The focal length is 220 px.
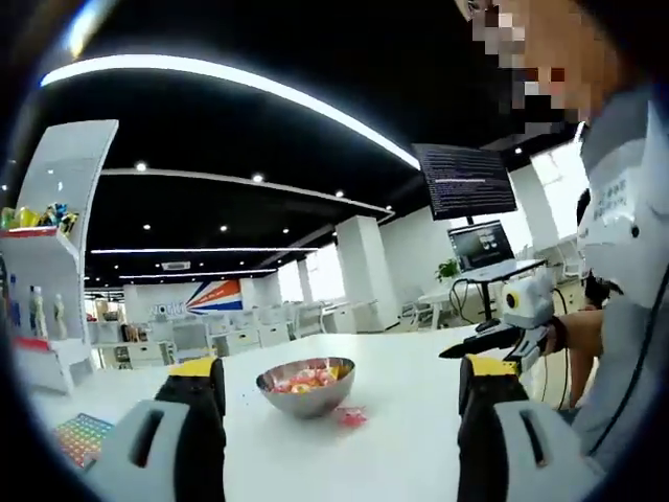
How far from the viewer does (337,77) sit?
67.00 inches

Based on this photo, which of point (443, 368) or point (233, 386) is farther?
point (233, 386)

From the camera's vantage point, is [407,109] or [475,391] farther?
[407,109]

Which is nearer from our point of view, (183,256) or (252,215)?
(252,215)

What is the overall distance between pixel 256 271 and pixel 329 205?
3324 mm

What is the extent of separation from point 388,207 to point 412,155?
7.419ft

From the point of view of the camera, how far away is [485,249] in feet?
2.972

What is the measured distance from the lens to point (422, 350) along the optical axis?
61.8 centimetres

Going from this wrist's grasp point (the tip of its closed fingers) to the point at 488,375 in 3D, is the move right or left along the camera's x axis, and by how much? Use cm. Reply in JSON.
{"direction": "right", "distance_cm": 6.4}

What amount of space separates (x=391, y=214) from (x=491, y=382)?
18.447ft

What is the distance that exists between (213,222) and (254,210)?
93.0cm

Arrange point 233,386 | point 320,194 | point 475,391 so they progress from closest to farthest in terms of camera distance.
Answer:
1. point 475,391
2. point 233,386
3. point 320,194

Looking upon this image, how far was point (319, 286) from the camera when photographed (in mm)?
6106

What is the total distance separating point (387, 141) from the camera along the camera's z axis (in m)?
2.342

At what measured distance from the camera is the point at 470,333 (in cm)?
62.6

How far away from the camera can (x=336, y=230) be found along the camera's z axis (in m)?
5.236

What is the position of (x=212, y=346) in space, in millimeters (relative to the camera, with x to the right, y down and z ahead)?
(-1468, 1037, 2033)

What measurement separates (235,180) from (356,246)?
2.877 meters

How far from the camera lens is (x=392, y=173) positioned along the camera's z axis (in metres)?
3.771

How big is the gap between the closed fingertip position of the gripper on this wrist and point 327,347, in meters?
0.884

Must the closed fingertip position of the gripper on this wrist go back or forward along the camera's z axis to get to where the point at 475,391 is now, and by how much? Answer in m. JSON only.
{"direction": "back", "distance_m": 0.064}

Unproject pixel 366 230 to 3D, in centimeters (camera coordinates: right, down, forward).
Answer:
(53.3, -54.1, 483.7)

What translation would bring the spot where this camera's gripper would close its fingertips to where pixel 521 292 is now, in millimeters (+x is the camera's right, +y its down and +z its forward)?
(241, -1, 95)

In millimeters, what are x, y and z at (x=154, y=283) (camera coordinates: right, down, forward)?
(-6341, 971, 5371)

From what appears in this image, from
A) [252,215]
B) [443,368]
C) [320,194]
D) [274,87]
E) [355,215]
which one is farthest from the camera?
[355,215]

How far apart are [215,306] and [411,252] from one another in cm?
588.5

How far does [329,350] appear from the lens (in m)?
0.867
